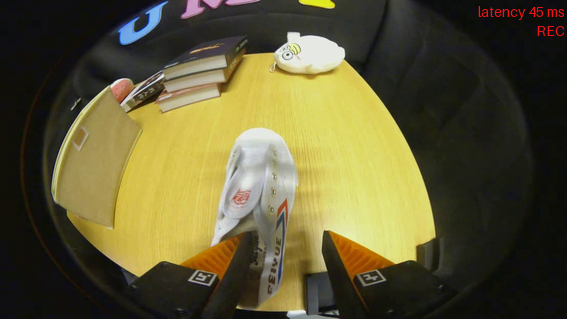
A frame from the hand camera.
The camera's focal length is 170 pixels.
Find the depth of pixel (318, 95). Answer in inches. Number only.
13.6
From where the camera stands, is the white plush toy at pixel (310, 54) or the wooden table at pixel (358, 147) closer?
wooden table
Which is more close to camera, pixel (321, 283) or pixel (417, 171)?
pixel (321, 283)
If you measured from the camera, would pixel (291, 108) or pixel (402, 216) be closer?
pixel (402, 216)
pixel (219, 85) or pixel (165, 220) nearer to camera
pixel (165, 220)
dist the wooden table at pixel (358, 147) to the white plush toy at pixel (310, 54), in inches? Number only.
11.8
